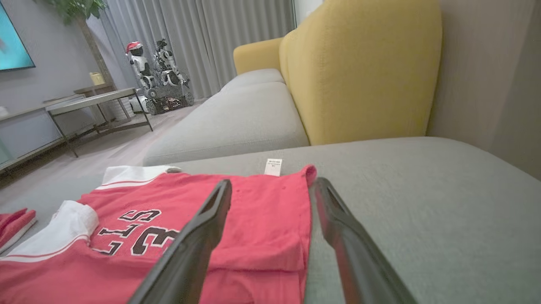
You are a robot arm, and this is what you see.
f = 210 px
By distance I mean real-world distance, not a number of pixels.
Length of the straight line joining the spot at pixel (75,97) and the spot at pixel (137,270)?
about 3.074 m
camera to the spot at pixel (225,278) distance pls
about 0.187 m
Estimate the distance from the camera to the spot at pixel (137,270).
about 0.211 m
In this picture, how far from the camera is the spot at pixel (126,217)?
about 0.304 m
